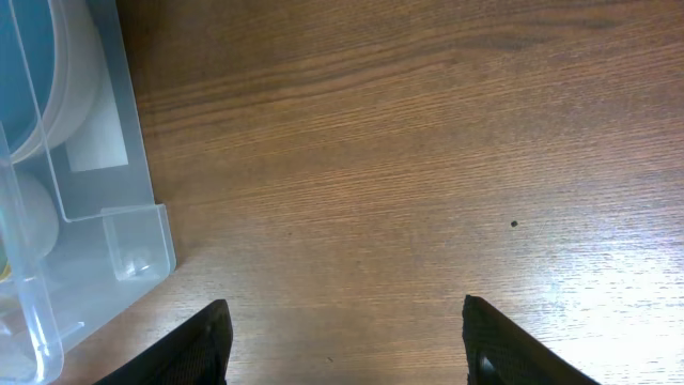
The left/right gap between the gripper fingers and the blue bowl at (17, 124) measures 251 mm to the left.
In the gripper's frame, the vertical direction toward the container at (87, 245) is down.
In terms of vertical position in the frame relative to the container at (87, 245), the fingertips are further down.
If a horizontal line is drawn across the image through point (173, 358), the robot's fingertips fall above it.
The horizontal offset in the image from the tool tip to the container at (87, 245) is 223 mm to the left.
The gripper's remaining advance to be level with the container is 183 mm.
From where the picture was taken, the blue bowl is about 267 mm away.
